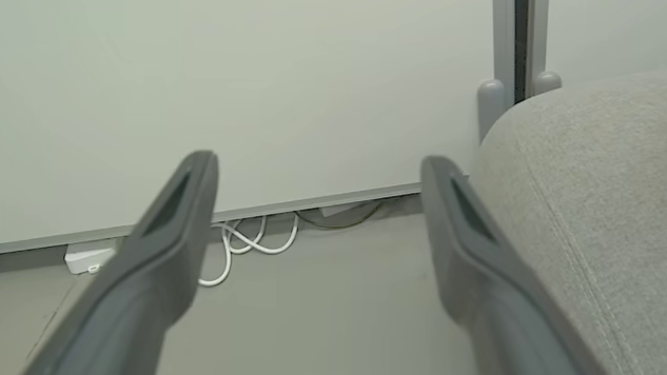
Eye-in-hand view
| real distance the point at x=534, y=54 to the point at x=202, y=120 | 0.498 m |
| distance from the point at x=365, y=295 to the point at x=50, y=294 | 0.547 m |
| the point at x=46, y=229 ↔ the point at x=239, y=199 distance | 0.345 m |
| the point at x=643, y=302 camera range | 0.274 m |
